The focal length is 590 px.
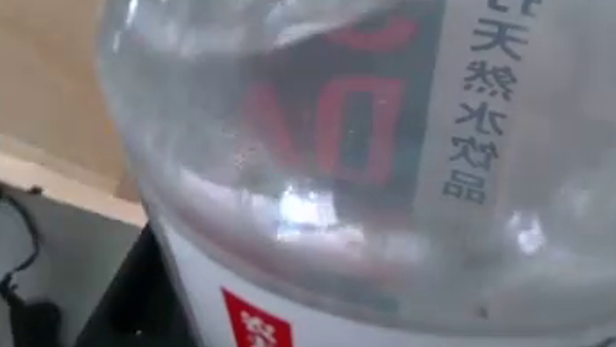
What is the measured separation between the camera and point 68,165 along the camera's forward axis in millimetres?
757

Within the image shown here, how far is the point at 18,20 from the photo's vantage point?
68.6 cm

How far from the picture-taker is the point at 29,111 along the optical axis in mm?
708

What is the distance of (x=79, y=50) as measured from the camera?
74.4cm

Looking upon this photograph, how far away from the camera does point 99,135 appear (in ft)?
2.549
